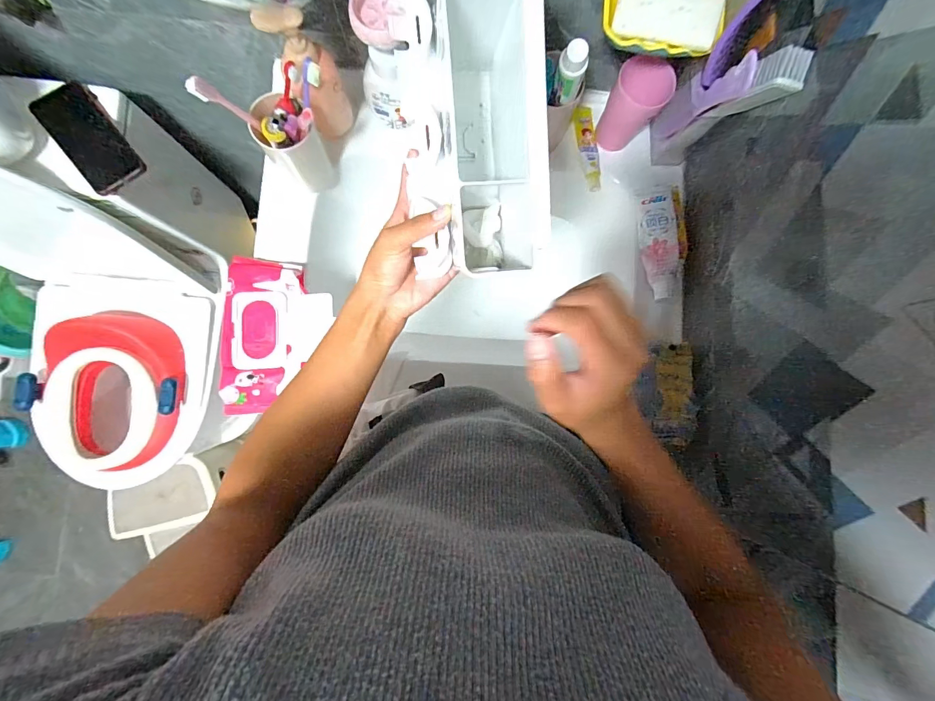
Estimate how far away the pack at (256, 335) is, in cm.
50.1
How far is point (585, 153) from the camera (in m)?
0.575
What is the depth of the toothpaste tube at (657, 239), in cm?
56.9
